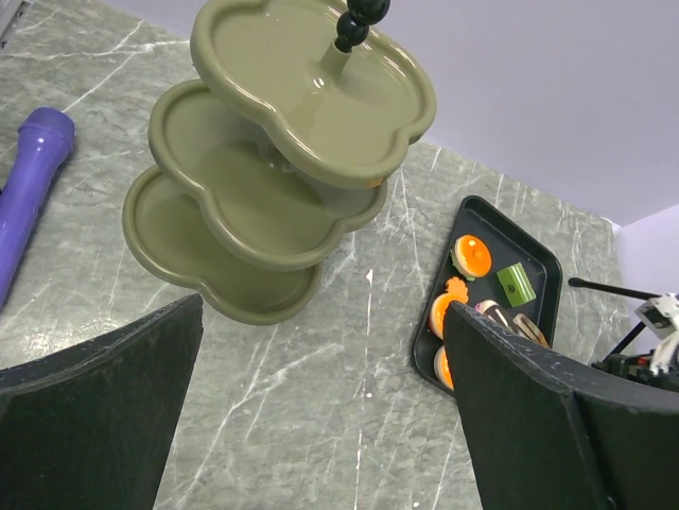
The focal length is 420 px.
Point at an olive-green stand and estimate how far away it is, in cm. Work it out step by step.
Location: (244, 170)
Endpoints: (179, 84), (385, 202)
Apparent size = √((385 − 179)² + (202 − 84)²) = 237 px
Physical size ≈ 23.5 cm
Distance = focal length × physical size ÷ apparent size = 420 × 23.5 ÷ 237 = 41.6 cm
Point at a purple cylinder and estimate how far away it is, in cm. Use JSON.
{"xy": [48, 130], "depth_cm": 42.8}
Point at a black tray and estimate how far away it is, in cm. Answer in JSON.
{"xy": [510, 243], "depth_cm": 75.2}
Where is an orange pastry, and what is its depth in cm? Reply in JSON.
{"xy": [456, 287], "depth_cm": 63.7}
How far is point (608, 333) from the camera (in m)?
0.79
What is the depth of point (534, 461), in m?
0.08
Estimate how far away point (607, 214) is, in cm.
90.8
